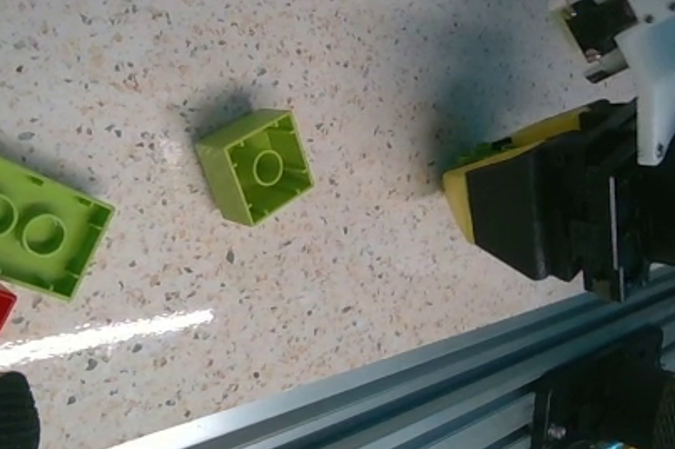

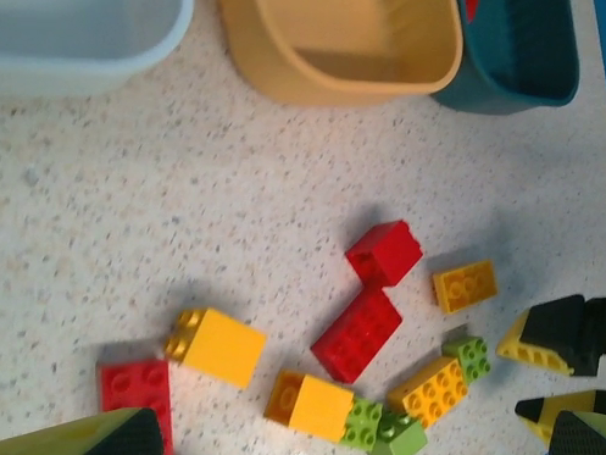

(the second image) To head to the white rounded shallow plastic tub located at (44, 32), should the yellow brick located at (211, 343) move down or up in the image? up
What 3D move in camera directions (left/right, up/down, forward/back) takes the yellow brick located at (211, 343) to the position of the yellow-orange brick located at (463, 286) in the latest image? right by 16.3 centimeters / up by 2.2 centimeters / forward by 13.5 centimeters
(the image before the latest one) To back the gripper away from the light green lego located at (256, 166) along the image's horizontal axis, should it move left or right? right
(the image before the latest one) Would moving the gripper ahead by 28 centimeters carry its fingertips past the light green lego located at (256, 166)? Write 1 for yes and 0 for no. 1
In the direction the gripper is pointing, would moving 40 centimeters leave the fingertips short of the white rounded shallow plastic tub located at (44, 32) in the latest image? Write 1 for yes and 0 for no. 0
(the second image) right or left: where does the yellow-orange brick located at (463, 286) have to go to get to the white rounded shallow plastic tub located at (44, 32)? left
